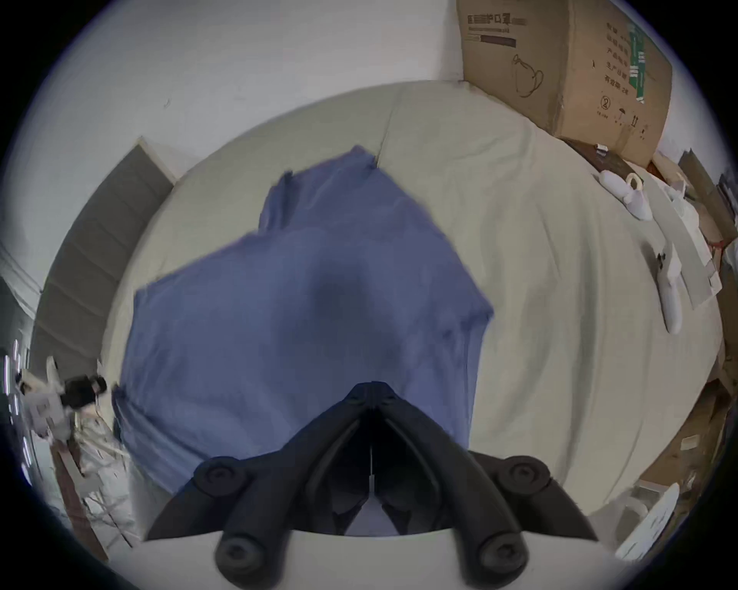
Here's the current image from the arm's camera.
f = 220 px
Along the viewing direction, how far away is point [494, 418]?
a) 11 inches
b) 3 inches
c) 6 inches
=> c
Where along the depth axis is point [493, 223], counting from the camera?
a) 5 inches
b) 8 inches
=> b
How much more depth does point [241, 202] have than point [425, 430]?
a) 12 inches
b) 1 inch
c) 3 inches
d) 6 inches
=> a
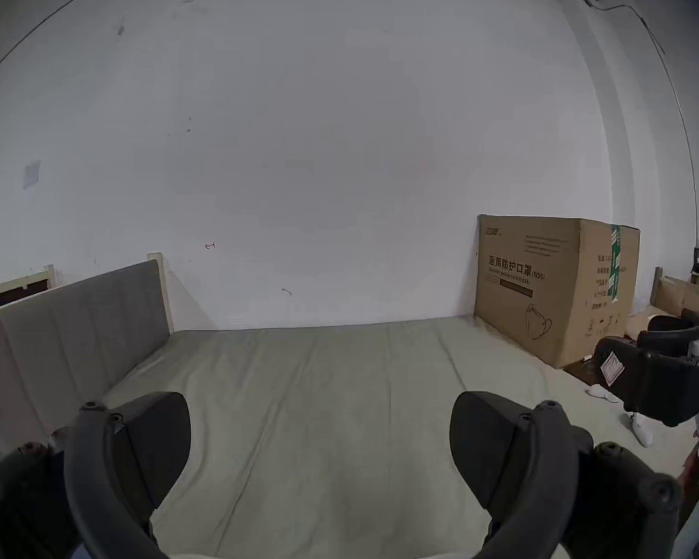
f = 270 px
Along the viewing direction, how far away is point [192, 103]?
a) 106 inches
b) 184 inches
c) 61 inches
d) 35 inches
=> d
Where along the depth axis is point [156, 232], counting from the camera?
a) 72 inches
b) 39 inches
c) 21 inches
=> b
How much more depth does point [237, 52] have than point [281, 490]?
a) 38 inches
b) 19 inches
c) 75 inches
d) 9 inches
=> b
